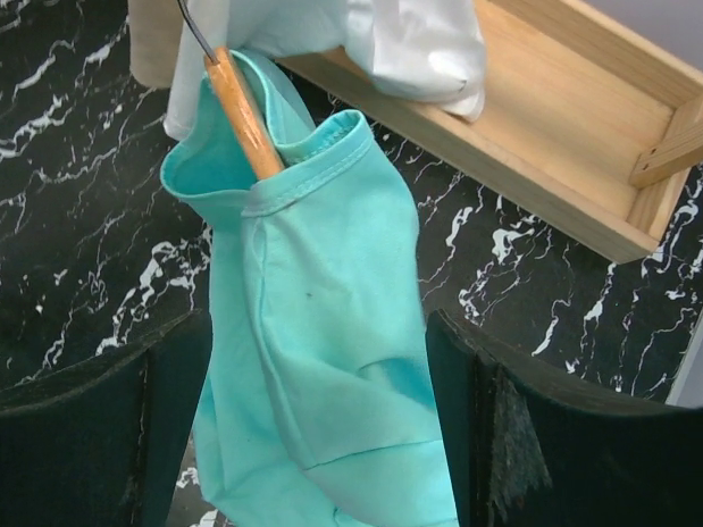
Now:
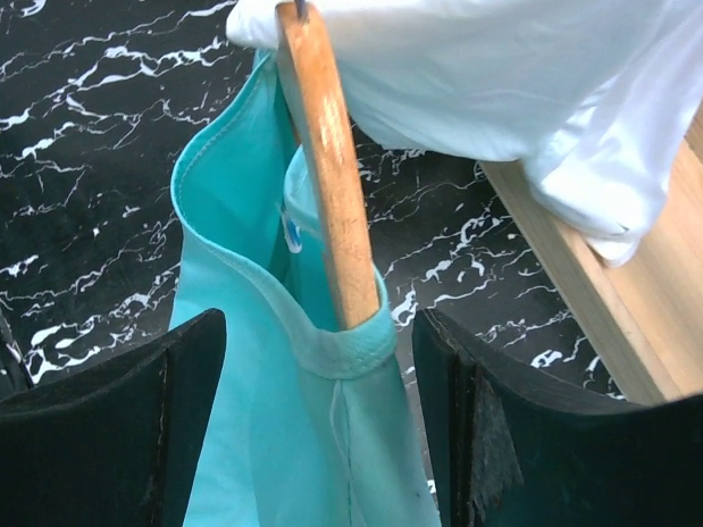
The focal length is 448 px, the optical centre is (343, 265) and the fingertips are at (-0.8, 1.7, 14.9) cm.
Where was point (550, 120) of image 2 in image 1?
[336, 3]
